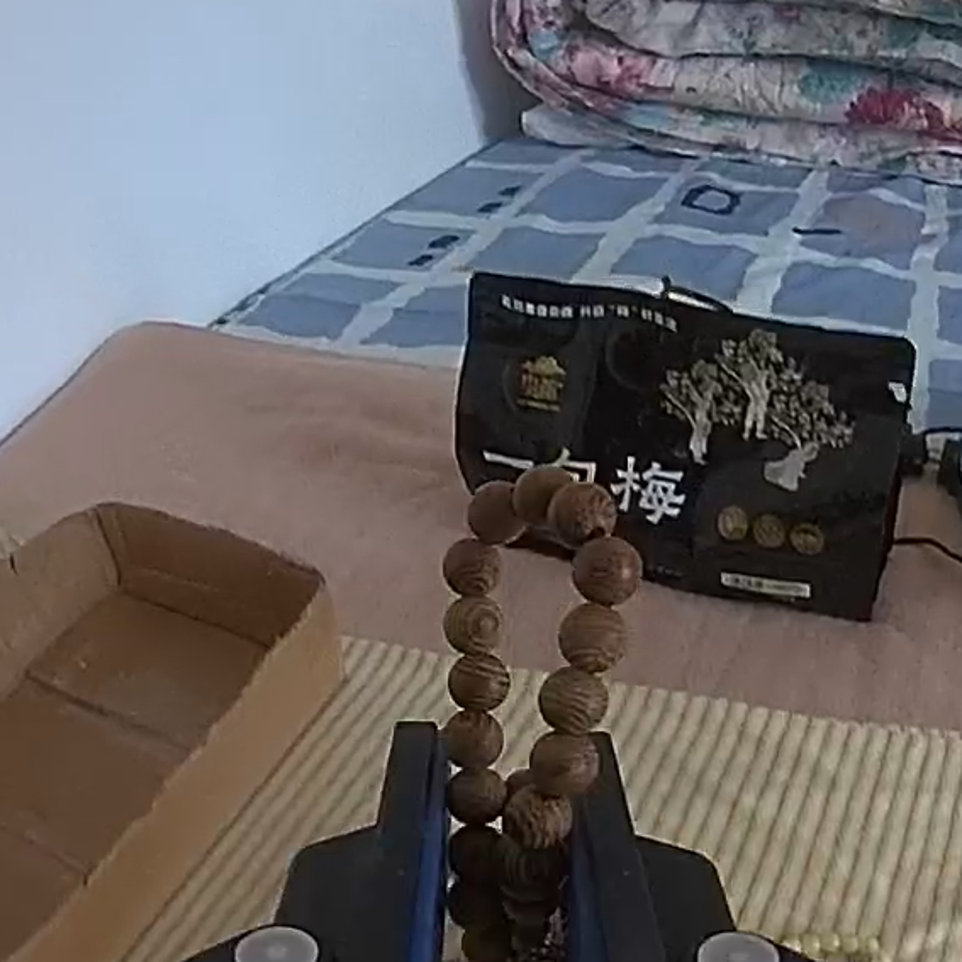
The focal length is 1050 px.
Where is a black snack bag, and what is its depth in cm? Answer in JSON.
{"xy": [743, 445], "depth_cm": 50.8}
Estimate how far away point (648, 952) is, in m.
0.08
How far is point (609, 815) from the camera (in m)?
0.10
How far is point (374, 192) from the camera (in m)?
1.14
